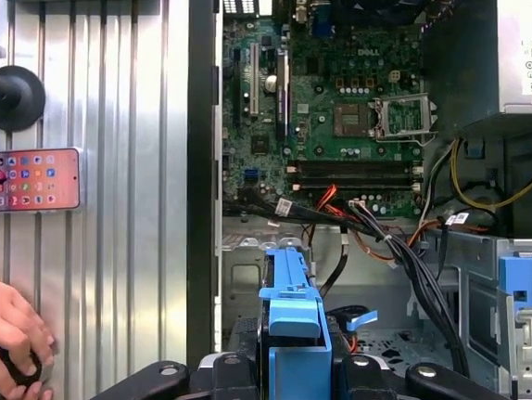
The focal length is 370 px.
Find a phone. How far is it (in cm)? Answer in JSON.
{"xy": [15, 180], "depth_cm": 45.6}
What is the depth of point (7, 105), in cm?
44.8
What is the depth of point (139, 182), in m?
0.46
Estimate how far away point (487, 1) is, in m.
0.33
